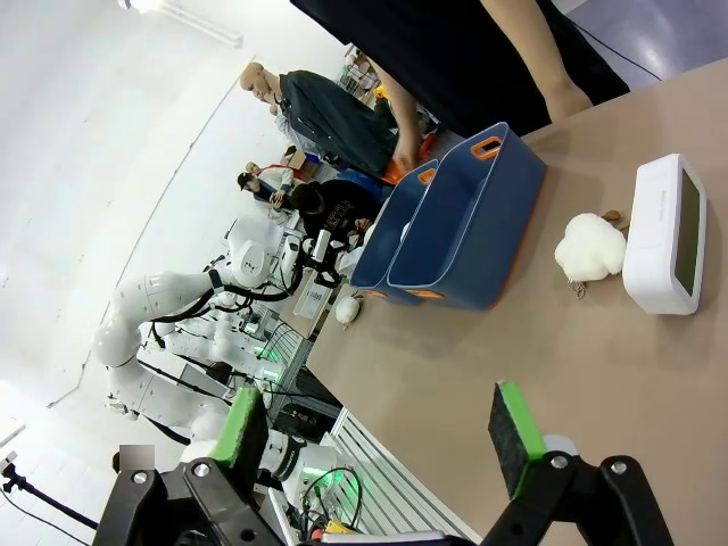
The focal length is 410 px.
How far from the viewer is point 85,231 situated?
3.946 m

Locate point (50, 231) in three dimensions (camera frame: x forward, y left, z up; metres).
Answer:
(3.732, 3.591, 0.562)

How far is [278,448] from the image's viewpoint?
98.8cm

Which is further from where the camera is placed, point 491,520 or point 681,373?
point 491,520

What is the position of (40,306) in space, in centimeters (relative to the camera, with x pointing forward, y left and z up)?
(371.9, 374.7, -29.9)

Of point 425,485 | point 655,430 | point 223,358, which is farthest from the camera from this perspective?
point 223,358

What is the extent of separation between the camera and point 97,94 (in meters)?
3.762

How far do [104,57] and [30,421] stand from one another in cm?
407.1

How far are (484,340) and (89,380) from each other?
4.980 metres

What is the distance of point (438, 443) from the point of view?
0.513 meters

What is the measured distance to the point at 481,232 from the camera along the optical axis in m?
0.523

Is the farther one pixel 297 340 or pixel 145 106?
pixel 145 106

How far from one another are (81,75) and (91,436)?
4001 millimetres

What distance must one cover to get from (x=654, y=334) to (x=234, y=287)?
3.082 ft

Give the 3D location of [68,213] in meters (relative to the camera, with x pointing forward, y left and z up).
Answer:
(3.823, 3.381, 0.770)

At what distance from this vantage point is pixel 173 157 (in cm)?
432.6

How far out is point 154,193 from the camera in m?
4.278

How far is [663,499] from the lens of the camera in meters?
0.223

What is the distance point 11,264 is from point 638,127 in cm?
539.9

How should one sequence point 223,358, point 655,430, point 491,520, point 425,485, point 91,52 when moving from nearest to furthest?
1. point 655,430
2. point 491,520
3. point 425,485
4. point 223,358
5. point 91,52

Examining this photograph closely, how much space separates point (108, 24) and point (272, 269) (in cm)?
498.9

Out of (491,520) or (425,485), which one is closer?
(491,520)

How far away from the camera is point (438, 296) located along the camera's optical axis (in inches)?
22.30
